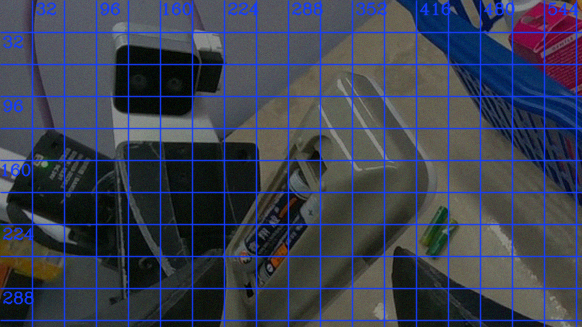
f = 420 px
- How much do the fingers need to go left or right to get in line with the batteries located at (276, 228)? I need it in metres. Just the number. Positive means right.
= -0.009
